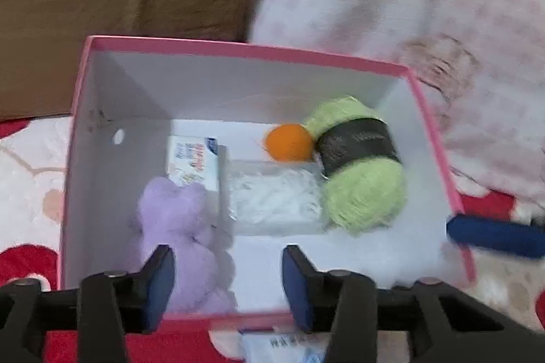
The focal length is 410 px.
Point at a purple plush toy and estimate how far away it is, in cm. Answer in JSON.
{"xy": [178, 222], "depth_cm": 29.9}
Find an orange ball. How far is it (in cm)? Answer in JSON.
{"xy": [288, 144], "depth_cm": 37.2}
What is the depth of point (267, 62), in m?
0.337
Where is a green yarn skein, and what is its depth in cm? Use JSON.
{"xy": [363, 172], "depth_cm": 33.5}
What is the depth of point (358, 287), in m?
0.092
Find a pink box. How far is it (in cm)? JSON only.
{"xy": [247, 48], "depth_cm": 32.2}
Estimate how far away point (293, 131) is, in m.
0.372
